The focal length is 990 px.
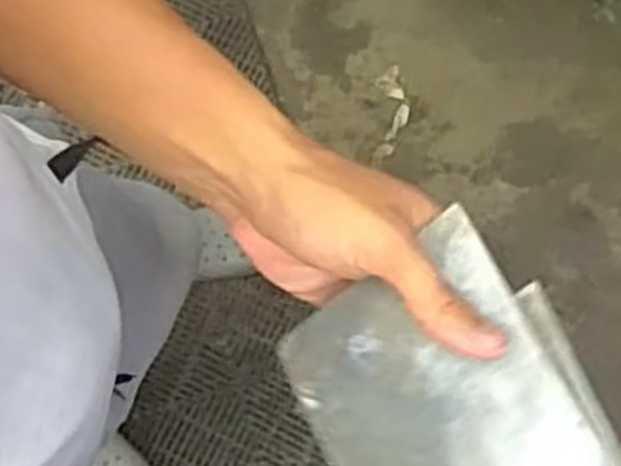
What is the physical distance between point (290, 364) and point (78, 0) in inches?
7.37

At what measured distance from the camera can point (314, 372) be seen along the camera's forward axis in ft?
1.428

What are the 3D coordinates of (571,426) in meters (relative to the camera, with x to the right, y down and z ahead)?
(0.106, 0.079, 0.411)

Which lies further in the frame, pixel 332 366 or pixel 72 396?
pixel 72 396

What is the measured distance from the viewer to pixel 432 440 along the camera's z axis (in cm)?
42.1

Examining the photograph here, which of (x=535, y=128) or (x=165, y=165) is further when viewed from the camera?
(x=535, y=128)

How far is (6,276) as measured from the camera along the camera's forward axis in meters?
0.413

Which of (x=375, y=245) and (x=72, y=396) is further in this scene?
(x=72, y=396)

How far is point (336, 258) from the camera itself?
409 mm

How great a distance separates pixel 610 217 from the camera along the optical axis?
1.706 metres

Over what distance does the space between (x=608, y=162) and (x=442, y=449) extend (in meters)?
1.403

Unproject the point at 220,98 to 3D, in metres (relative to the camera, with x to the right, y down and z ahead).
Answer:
(-0.040, -0.059, 0.434)

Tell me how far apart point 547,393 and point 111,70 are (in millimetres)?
234

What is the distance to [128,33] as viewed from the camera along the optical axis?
43.9 cm

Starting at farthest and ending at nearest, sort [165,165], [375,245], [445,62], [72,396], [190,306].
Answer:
1. [445,62]
2. [190,306]
3. [72,396]
4. [165,165]
5. [375,245]

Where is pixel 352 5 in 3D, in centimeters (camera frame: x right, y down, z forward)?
(7.0, -39.2, 172.9)

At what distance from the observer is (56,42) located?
1.452 ft

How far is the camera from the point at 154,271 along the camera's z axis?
95.3cm

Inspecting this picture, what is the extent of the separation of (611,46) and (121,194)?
108.6cm

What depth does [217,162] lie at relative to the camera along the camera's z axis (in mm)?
439

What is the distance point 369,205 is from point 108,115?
131 mm

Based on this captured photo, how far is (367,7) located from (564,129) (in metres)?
0.397

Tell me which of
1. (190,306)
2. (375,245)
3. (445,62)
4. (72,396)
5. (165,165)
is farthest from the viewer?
(445,62)
